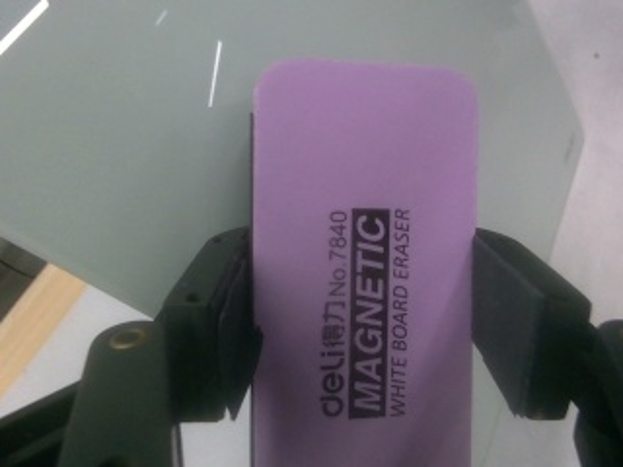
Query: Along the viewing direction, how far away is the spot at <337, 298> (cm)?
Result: 7.9 centimetres
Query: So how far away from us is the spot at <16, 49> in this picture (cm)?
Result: 8.5 centimetres
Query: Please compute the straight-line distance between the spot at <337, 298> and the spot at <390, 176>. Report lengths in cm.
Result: 2.6 centimetres
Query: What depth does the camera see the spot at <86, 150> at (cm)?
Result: 9.4 centimetres
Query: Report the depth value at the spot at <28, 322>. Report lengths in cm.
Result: 37.2 centimetres
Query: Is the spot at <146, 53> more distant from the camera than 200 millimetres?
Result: No
